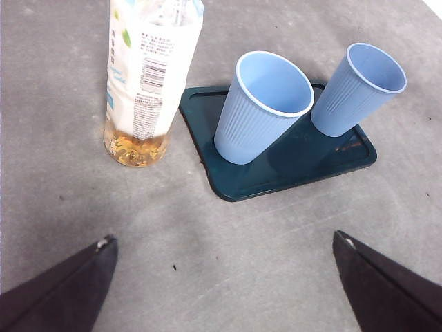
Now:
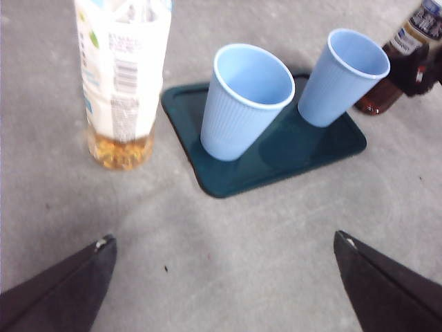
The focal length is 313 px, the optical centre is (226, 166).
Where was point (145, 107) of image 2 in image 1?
[167, 107]
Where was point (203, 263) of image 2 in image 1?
[211, 265]
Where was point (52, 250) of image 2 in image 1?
[64, 242]
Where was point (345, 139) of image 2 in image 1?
[356, 151]
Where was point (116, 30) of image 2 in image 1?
[149, 30]
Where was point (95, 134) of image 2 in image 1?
[114, 130]
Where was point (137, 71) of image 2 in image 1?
[165, 72]
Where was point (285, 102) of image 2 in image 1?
[303, 110]
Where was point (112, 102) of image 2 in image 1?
[136, 99]
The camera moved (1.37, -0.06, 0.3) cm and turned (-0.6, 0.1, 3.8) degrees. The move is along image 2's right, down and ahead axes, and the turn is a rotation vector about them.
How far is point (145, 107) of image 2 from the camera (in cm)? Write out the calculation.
In image 1: (167, 107)
Lens distortion: small
With the camera's turn undone = (167, 107) rotated by (0.6, -0.1, -3.8) degrees = (162, 108)
Shift in x = 162 - 145 = 17 px
Pixels from centre = 162 - 226 = -64 px
Depth = (focal length * move right - pixels from centre * move ahead) / shift = (313 * 1.37 - (-64) * 0.3) / 17 = (428.81 - (-19.2)) / 17 = 448.01 / 17 = 26.4 cm
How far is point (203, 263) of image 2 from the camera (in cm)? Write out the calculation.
In image 1: (211, 265)
Lens distortion: small
With the camera's turn undone = (211, 265) rotated by (0.6, -0.1, -3.8) degrees = (217, 262)
Shift in x = 217 - 203 = 14 px
Pixels from centre = 217 - 226 = -9 px
Depth = (focal length * move right - pixels from centre * move ahead) / shift = (313 * 1.37 - (-9) * 0.3) / 14 = (428.81 - (-2.7)) / 14 = 431.51 / 14 = 30.8 cm
